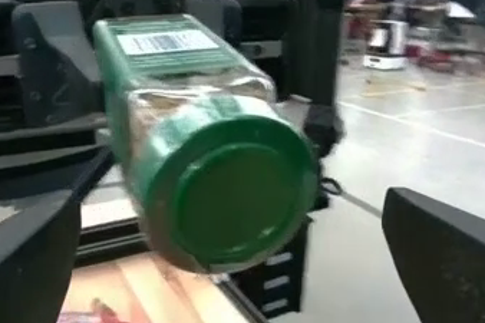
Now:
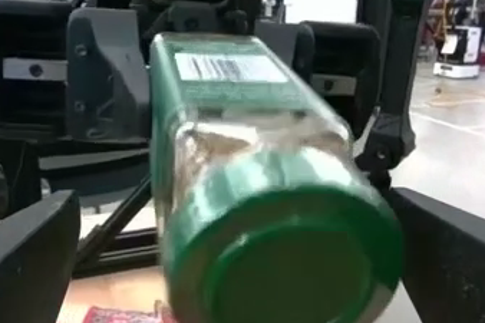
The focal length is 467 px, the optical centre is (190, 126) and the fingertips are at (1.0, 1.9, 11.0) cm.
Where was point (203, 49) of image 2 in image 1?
[141, 29]
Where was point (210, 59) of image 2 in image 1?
[148, 37]
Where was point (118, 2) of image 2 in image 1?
out of view
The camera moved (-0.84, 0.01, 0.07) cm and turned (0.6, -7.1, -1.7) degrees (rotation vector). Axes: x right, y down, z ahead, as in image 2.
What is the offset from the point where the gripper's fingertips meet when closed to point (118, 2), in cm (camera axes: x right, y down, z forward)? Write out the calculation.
Match in image 1: out of view, so can't triangulate
Depth: about 28.7 cm
Right of the camera = (x - centre x) * depth / focal length = (118 - 190) * 28.7 / 467 = -4.4 cm
Down from the camera = (y - centre y) * depth / focal length = (2 - 126) * 28.7 / 467 = -7.6 cm
From the fingertips = (right, down, depth) - fingertips = (-4.4, -7.6, 28.7) - (1.0, 1.9, 11.0) = (-5.4, -9.5, 17.7) cm
Is that point where the fingertips would close? no
